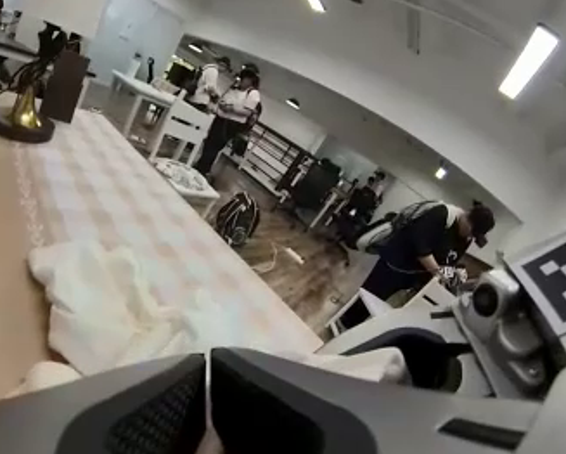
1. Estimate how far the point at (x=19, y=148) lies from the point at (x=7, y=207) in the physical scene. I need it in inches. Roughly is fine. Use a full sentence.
A straight line from the point at (x=7, y=207) to the point at (x=19, y=148) would be 7 in long.
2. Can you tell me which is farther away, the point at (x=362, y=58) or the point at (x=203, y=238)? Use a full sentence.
Of the point at (x=362, y=58) and the point at (x=203, y=238), the one farther from the camera is the point at (x=362, y=58).
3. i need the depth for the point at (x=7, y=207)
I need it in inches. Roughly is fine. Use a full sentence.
As far as I can tell, the point at (x=7, y=207) is 7 in from the camera.
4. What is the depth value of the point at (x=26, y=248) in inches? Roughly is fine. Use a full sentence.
The point at (x=26, y=248) is at a depth of 7 in.
